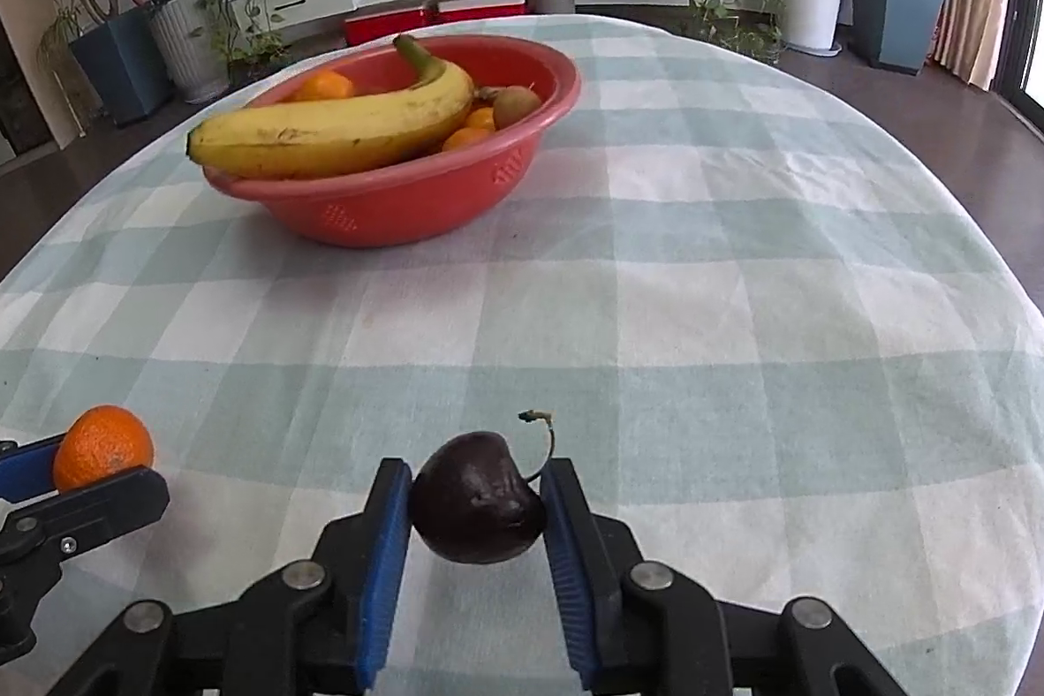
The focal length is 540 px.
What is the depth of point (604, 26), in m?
0.452
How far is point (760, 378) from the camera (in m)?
0.172
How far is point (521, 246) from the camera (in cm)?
23.6
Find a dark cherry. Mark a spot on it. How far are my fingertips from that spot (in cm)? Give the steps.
Where the fingertips would meet: at (478, 487), depth ~ 12.9 cm
Dark cherry: at (480, 510), depth ~ 10.6 cm
Forward = object depth - fingertip depth = 10.6 - 12.9 = -2.3 cm
Right of the fingertips ~ 0.0 cm
Down from the fingertips ~ -0.2 cm
Distance = sqrt(forward**2 + right**2 + down**2) = sqrt((-2.3)**2 + 0.0**2 + (-0.2)**2) = 2.3 cm
